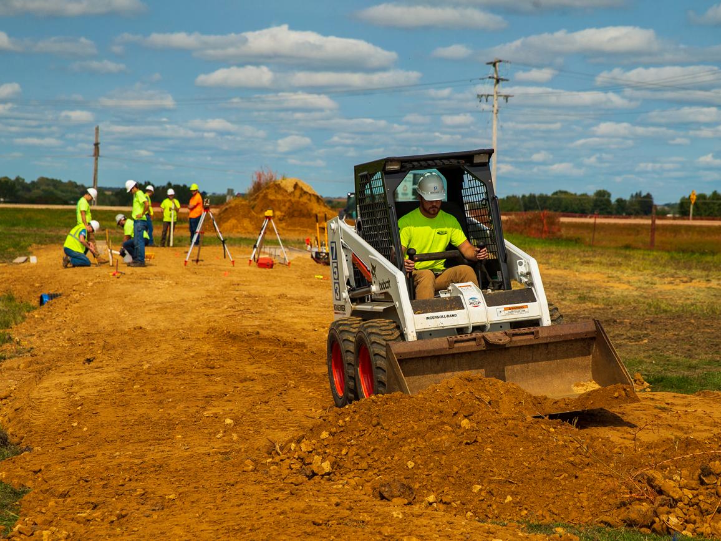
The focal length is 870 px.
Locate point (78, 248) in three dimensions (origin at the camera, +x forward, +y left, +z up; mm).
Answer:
(20500, 6625, 528)

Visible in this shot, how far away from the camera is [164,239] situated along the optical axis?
28.5 m

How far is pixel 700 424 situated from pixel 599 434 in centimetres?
120

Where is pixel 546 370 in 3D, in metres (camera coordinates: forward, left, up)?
(7.92, -1.70, -0.92)

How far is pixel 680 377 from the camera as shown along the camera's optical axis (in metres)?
10.3

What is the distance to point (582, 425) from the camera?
788cm

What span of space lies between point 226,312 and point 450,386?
859 centimetres

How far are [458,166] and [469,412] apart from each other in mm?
3045

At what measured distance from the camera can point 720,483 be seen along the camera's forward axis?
5731 millimetres

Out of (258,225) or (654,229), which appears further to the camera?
(258,225)

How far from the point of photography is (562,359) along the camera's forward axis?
794 cm

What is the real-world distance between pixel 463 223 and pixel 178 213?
4283cm

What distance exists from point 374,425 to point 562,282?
1503 cm

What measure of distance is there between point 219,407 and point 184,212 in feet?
145

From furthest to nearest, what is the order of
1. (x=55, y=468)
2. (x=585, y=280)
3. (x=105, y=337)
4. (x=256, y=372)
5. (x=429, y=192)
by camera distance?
(x=585, y=280) → (x=105, y=337) → (x=256, y=372) → (x=429, y=192) → (x=55, y=468)

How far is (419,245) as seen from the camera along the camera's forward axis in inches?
346

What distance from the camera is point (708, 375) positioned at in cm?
1039

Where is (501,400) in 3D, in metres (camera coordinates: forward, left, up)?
(7.03, -1.14, -1.05)

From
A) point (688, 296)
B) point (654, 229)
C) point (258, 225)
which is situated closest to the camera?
point (688, 296)

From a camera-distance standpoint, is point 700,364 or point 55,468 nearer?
point 55,468

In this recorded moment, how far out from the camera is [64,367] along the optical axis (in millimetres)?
11060

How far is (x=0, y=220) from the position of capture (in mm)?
45720
